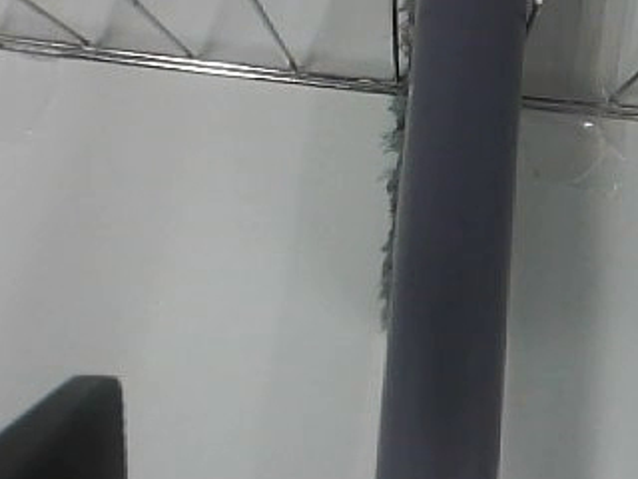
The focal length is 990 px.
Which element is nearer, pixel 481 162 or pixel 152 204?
pixel 481 162

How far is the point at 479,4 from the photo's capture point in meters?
0.245

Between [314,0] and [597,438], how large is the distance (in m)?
0.180

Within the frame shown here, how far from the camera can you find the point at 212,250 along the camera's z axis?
1.161ft

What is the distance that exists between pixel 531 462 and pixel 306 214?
0.115m

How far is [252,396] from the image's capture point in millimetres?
353

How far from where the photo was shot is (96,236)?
1.177 feet

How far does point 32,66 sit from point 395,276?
0.588 feet

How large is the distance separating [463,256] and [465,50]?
0.169 ft

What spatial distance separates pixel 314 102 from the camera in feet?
1.143

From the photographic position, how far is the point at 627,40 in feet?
1.098

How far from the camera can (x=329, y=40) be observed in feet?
1.140

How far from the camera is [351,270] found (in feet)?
1.142

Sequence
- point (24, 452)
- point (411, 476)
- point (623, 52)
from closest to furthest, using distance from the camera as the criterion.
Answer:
point (24, 452) → point (411, 476) → point (623, 52)

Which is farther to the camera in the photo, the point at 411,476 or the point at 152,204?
the point at 152,204

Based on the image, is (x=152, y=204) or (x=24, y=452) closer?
(x=24, y=452)

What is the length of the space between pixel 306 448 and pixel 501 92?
160mm

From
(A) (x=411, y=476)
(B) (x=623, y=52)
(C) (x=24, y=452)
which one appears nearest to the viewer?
(C) (x=24, y=452)

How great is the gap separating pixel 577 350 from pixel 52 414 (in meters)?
0.260

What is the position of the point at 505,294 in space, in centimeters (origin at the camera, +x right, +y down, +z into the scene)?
(4.6, 1.3, 24.2)

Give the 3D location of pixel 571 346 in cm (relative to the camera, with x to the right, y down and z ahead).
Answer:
(8.7, 3.7, 33.9)

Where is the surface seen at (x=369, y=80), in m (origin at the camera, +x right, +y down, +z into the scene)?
(0.018, -0.055, 0.345)

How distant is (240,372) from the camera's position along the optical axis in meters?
0.353
